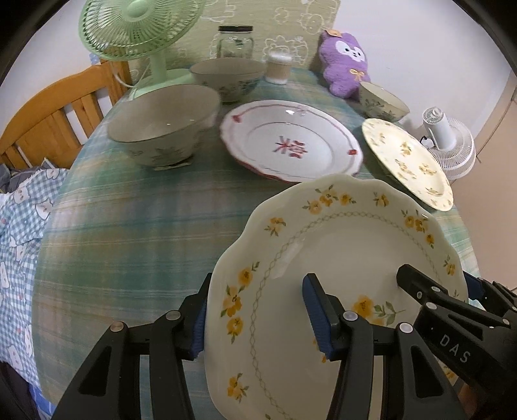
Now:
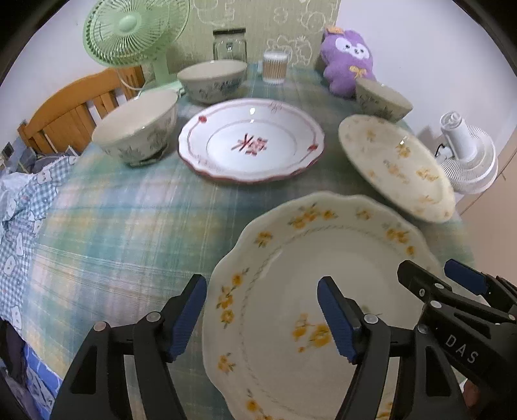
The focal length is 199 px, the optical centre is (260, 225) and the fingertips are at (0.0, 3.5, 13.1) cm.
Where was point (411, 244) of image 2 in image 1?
[429, 232]
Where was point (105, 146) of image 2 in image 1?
[135, 147]
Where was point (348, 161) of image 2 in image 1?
[377, 163]
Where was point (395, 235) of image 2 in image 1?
[413, 222]
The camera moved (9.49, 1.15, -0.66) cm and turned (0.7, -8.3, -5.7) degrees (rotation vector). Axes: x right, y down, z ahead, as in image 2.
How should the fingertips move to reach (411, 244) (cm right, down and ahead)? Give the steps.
Match in image 1: (429, 232)
Lens distortion: too large to triangulate
Depth by eye ≈ 15.1 cm
Right of the camera ≈ 14.6 cm
Down from the camera ≈ 1.8 cm
Offset = (right, down, depth) − fingertips = (14.6, 1.8, 15.1) − (0.0, 3.5, 13.1) = (14.6, -1.7, 2.0) cm
Between the fingers? no
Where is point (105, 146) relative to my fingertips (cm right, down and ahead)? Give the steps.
Match in image 1: (135, 147)
Lens distortion: too large to triangulate
Depth by eye ≈ 15.8 cm
Right of the camera ≈ -17.2 cm
Down from the camera ≈ -8.7 cm
Offset = (right, down, depth) − fingertips = (-17.2, -8.7, 15.8) − (0.0, 3.5, 13.1) = (-17.2, -12.2, 2.7) cm
Between the fingers? no
